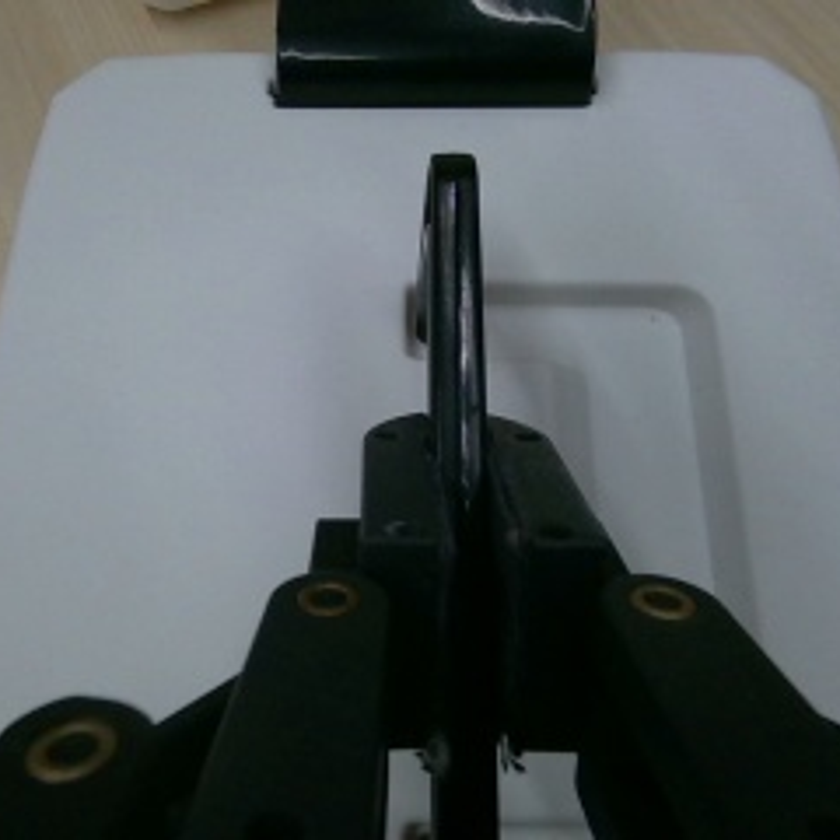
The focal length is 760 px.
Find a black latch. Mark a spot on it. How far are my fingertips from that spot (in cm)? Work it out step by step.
Where the fingertips would meet: pixel (433, 463), depth ~ 11.2 cm
Black latch: pixel (372, 54), depth ~ 15.8 cm
Ahead = object depth - fingertip depth = 15.8 - 11.2 = 4.6 cm
Right of the fingertips ~ -0.9 cm
Down from the fingertips ~ -8.2 cm
Total distance = sqrt(ahead**2 + right**2 + down**2) = sqrt(4.6**2 + (-0.9)**2 + (-8.2)**2) = 9.4 cm
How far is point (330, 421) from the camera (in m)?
0.144
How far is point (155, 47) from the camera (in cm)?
21.0
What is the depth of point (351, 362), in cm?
14.8
